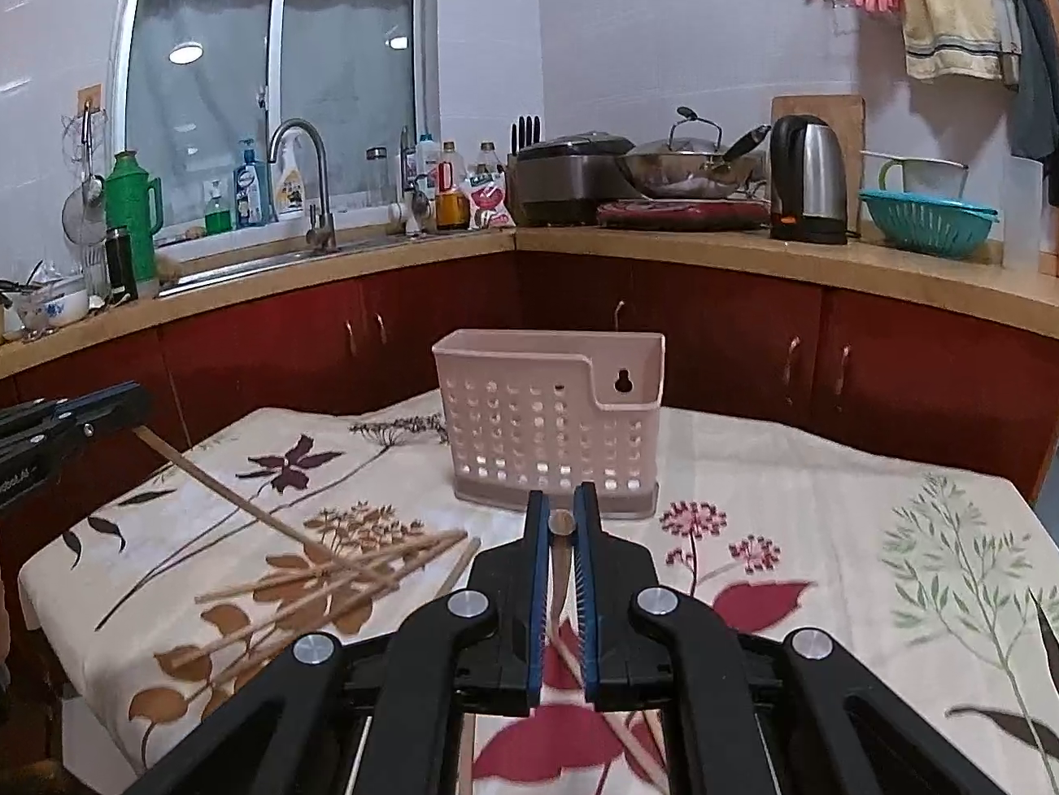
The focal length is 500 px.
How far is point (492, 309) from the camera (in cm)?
112.4
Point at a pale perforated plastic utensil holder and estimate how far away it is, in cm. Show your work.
Pixel: (540, 410)
Opposite edges: (445, 421), (658, 425)
Span in pixels = sqrt((658 - 445)^2 + (425 - 421)^2) = 213 px
Actual span ≈ 17.9 cm
Distance from the camera = focal length * actual span / span in pixels = 500 * 17.9 / 213 = 42.0 cm
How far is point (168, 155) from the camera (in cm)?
110.2
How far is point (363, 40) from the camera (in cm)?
138.6
